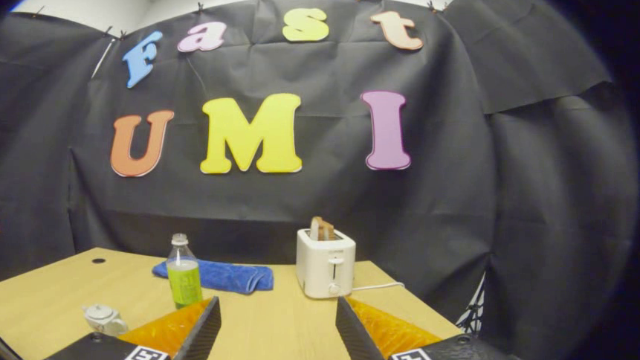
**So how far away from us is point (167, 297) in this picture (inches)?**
17.2

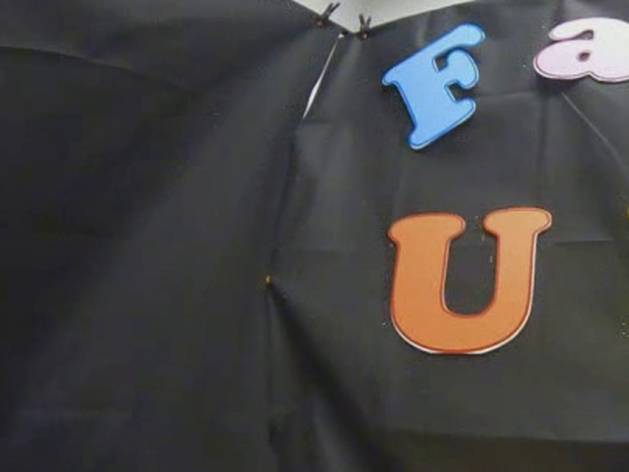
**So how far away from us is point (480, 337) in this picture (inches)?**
29.5

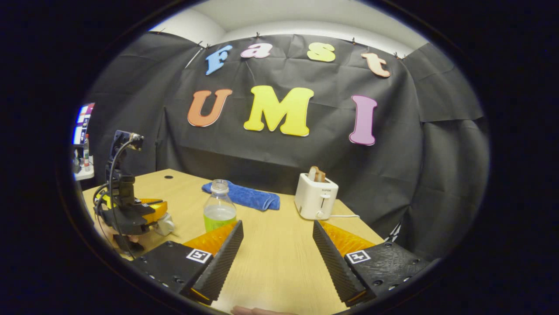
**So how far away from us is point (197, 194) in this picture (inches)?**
22.1

